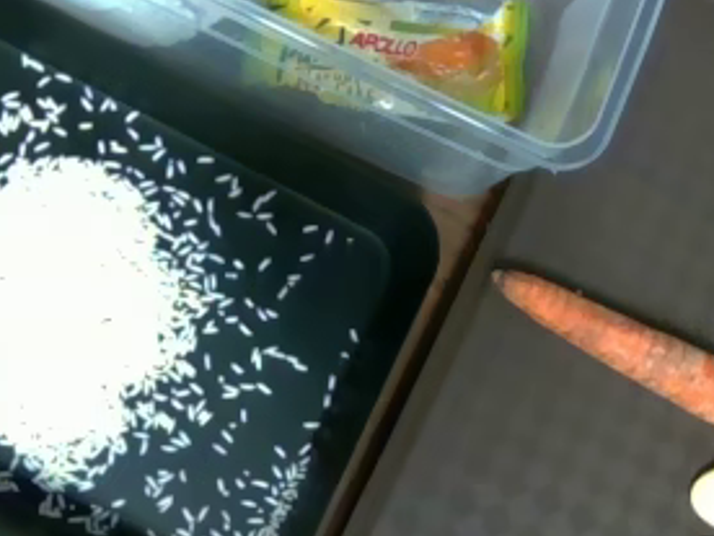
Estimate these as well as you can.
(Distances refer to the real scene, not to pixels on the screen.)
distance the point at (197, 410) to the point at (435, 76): 0.18 meters
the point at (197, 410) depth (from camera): 0.34 meters
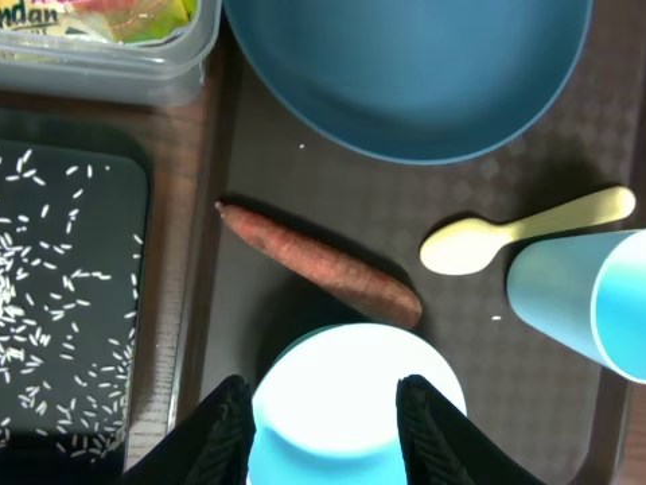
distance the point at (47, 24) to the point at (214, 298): 0.16 meters
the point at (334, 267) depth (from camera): 0.24 meters
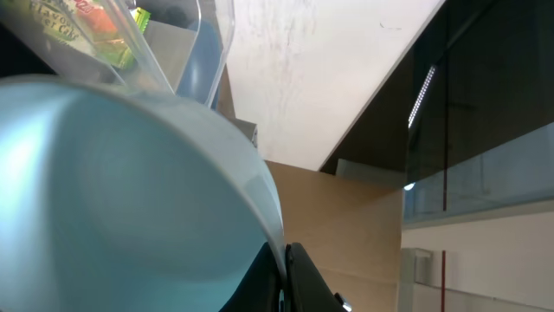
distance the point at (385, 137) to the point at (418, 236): 1.84 meters
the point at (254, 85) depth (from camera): 0.74 meters
